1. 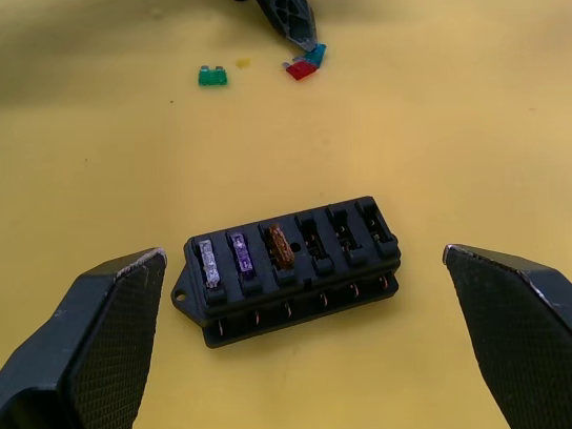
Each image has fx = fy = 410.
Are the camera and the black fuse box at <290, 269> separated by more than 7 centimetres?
Yes.
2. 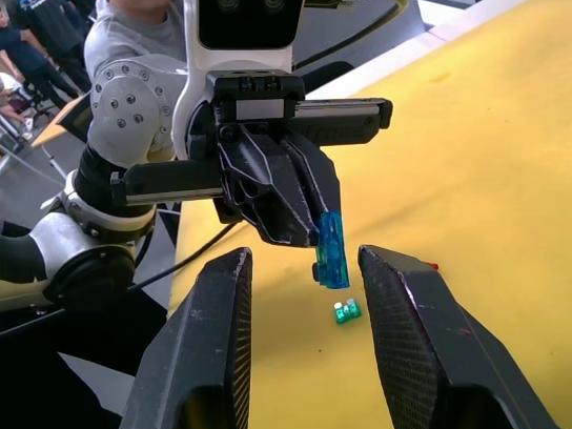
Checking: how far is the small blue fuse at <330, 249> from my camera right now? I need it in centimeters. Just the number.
9
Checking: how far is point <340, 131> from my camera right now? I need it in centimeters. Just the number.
17
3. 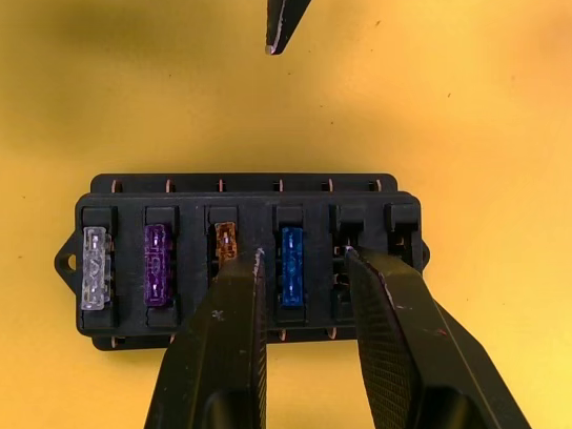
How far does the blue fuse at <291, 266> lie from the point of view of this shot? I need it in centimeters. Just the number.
11
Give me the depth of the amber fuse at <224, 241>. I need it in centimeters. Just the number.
11
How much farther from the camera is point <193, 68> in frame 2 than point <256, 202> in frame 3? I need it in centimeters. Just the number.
6
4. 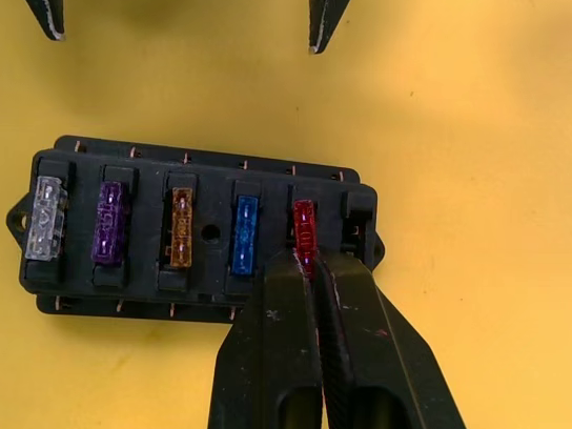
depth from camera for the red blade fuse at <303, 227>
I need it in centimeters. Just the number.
11
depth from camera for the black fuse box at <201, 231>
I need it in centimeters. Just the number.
11
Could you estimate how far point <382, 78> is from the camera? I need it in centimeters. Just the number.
15
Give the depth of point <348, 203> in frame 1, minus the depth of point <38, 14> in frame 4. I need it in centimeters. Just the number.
9
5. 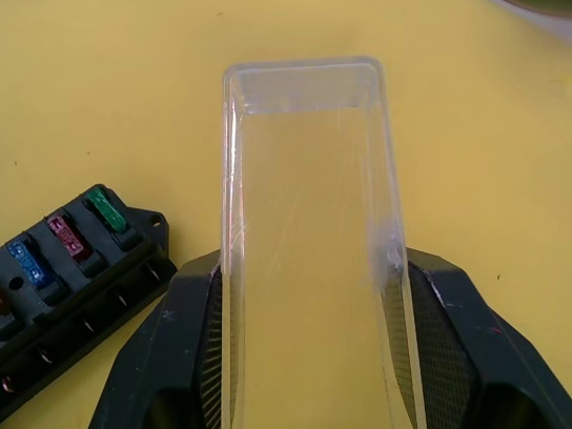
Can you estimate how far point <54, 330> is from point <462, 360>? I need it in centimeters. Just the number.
13
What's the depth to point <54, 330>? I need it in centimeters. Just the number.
13
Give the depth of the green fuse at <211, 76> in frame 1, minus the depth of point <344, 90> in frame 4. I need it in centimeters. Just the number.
12
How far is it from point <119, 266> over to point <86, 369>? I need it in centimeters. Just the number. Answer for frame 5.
4
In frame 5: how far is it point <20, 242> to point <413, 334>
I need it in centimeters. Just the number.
13
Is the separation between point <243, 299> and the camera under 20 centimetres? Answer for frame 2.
Yes.
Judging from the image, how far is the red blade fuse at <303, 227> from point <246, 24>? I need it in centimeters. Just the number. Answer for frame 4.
8
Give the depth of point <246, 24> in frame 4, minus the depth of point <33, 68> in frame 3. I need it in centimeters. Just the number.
2
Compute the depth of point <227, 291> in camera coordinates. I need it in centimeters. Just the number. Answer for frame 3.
8
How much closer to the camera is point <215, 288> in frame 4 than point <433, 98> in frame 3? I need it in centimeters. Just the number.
4
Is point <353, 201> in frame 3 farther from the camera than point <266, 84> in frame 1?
No.
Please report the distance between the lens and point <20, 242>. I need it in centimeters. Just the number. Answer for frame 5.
14
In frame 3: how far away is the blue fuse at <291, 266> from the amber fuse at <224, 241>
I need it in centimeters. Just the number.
2
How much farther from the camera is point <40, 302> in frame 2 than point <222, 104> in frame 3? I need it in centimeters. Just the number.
17
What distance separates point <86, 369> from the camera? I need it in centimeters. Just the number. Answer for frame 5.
15
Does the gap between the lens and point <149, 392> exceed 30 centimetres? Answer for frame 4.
No.
